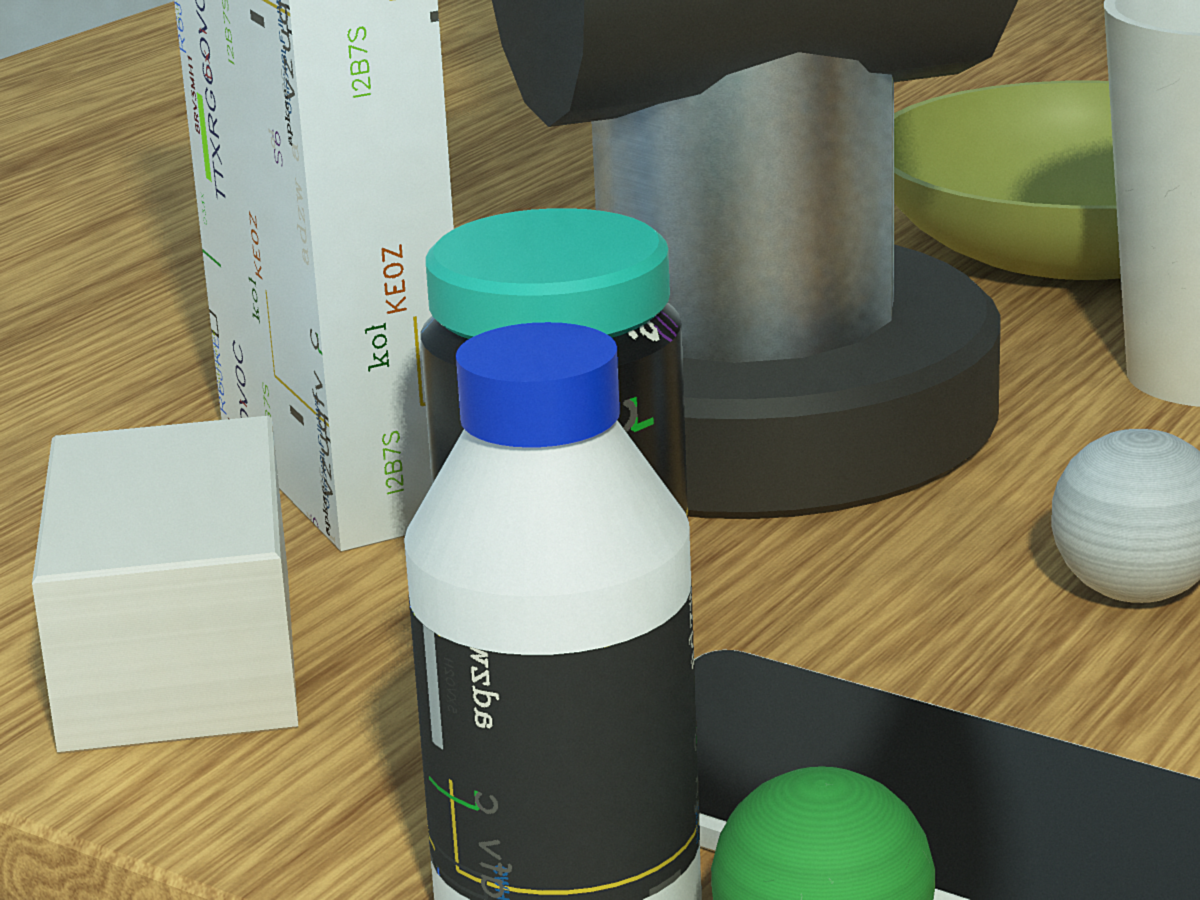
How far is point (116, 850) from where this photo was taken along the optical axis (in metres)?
0.554

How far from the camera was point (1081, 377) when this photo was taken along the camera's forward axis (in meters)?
0.772

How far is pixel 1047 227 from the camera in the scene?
0.803 m

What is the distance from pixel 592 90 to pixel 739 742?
18.4 cm

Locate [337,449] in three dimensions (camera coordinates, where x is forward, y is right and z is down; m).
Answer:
(0.672, -0.069, 0.000)

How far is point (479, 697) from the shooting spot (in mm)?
481

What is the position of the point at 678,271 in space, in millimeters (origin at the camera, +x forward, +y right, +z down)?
(696, 21, -48)

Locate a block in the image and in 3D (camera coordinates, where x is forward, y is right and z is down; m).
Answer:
(164, 586), at (0.579, -0.098, 0.031)

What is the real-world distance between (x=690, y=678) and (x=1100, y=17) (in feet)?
2.384

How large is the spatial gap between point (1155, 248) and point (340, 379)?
0.783ft

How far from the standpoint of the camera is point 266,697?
59.3cm

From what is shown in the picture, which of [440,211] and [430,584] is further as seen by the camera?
[440,211]

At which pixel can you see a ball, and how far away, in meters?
(1131,515), 0.613 meters

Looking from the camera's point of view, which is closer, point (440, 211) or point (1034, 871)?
point (1034, 871)

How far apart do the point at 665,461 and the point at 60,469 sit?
0.501ft

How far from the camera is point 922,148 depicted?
904 mm

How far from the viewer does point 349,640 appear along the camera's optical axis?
638mm

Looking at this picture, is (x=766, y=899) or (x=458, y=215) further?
(x=458, y=215)

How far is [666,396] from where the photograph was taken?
1.906ft
